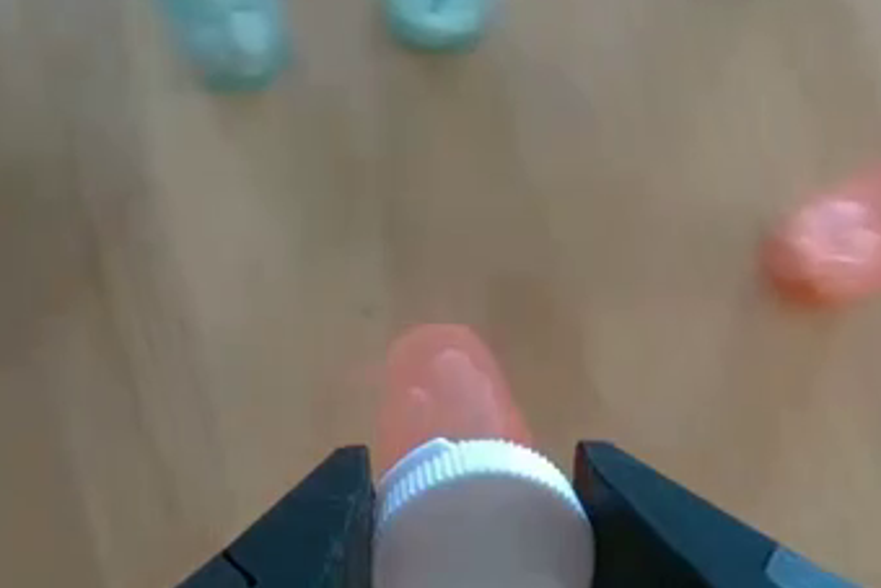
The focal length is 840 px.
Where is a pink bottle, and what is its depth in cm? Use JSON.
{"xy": [439, 387], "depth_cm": 16.5}
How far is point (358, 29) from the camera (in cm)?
18.3
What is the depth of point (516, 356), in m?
0.176
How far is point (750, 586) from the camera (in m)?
0.068
